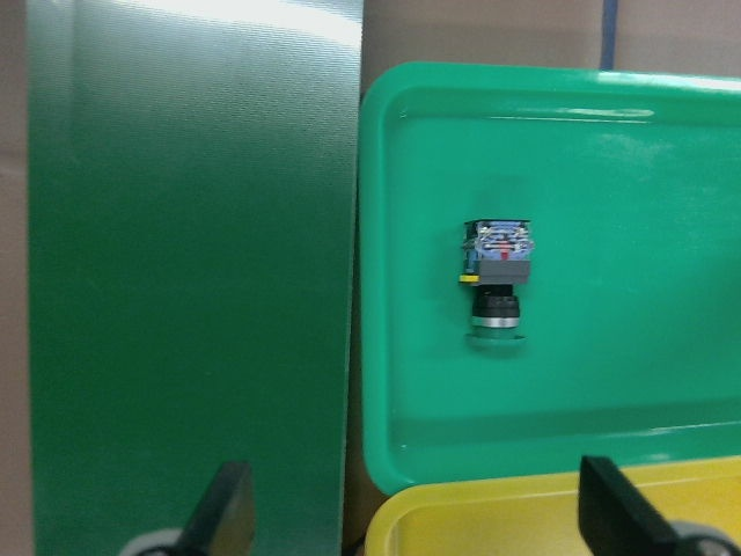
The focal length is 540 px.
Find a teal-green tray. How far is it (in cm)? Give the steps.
Position in the image: (618, 162)
Opposite edges: (550, 70), (550, 472)
Size in pixels = 472 - 70 = 402 px
True size ~ 25.0 cm
Distance from the camera = focal length * true size / size in pixels = 540 * 25.0 / 402 = 33.6 cm
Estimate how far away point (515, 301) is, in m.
0.33
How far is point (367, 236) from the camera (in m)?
0.31
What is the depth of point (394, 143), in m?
0.33
